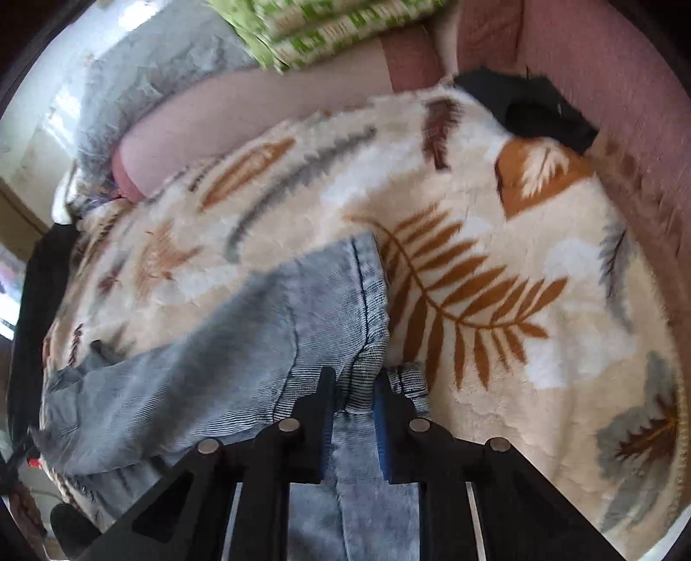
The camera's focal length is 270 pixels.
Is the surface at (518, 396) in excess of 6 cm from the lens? Yes.
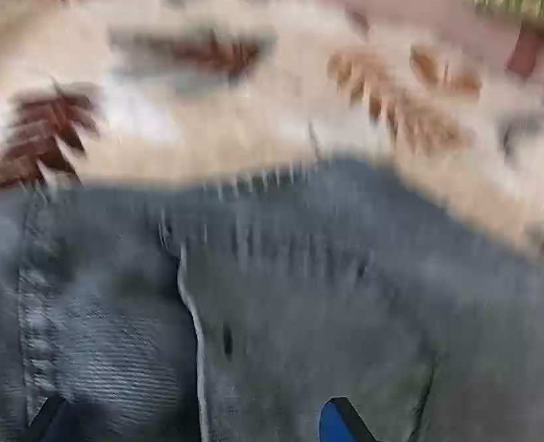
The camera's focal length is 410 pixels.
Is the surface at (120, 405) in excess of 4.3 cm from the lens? Yes.
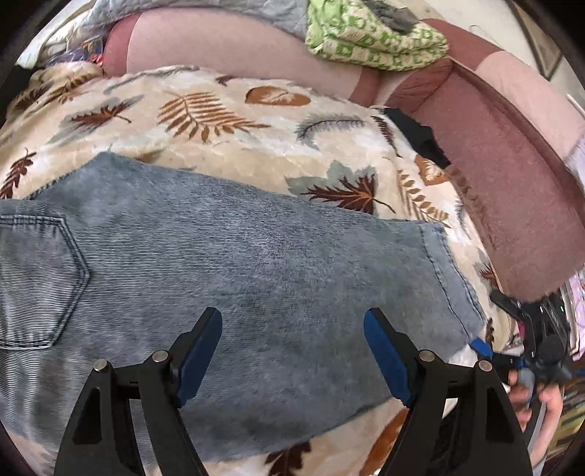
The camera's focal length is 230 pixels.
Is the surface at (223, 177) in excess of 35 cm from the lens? No.
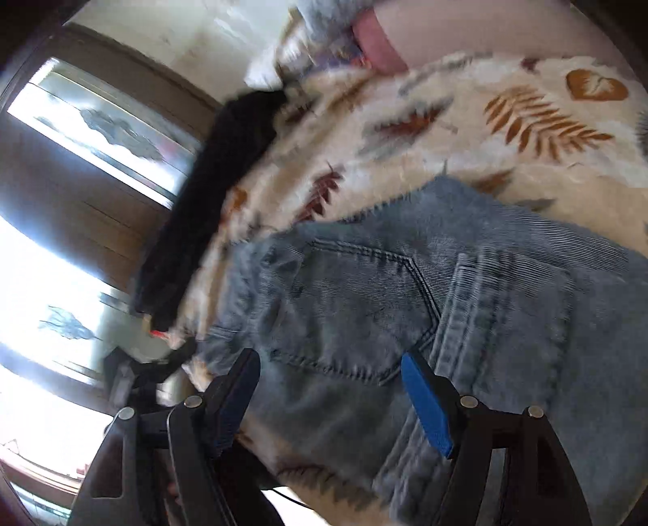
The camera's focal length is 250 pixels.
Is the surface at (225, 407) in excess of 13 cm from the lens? No.
